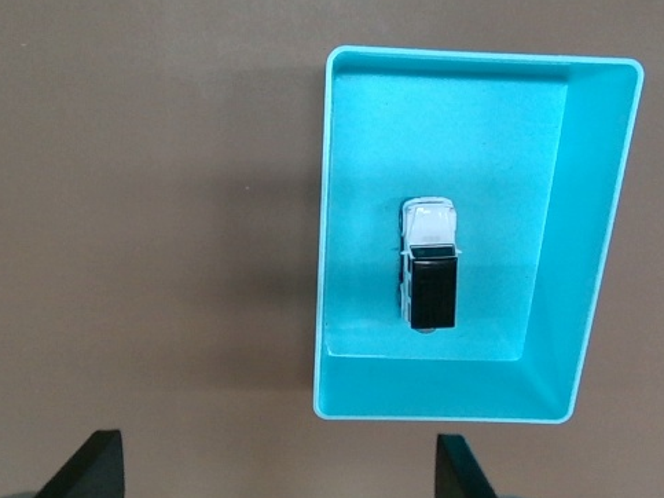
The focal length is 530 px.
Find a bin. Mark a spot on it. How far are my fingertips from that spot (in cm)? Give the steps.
Where the fingertips would meet: at (284, 447), depth ≈ 16.4 cm
Bin: at (580, 238), depth ≈ 47.2 cm
Ahead = object depth − fingertip depth = 47.2 − 16.4 = 30.8 cm
Right of the fingertips ≈ 24.4 cm
Down from the fingertips ≈ -7.3 cm
Distance = √(ahead² + right² + down²) = √(30.8² + 24.4² + (-7.3)²) = 40.0 cm
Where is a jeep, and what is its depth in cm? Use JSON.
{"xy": [429, 267], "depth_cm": 49.0}
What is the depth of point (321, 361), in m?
0.477
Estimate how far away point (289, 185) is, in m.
0.522
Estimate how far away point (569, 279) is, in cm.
49.0
